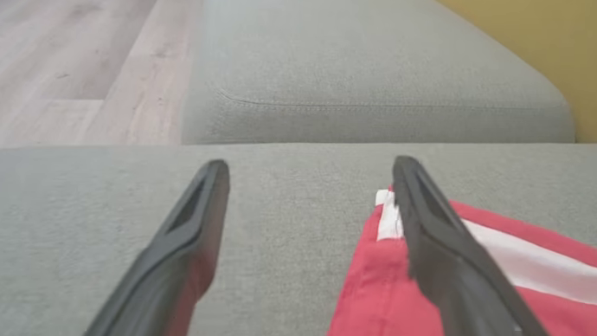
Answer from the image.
between pixel (582,110) and pixel (111,70) which is further from camera
=> pixel (111,70)
What's the length of the vector from pixel (299,120) to pixel (111,70)?
=> about 99.4 centimetres
Where along the depth axis is pixel (204,268), counting from the camera?
=> about 8.5 centimetres
Which one is closer to the lens, pixel (440,76) or pixel (79,180), in this image?
=> pixel (79,180)
Pixel (527,89) is how far from the camera?
=> about 60.0 centimetres
What is the true 3D distance from pixel (582,110) to pixel (79,180)?
=> about 69.5 centimetres
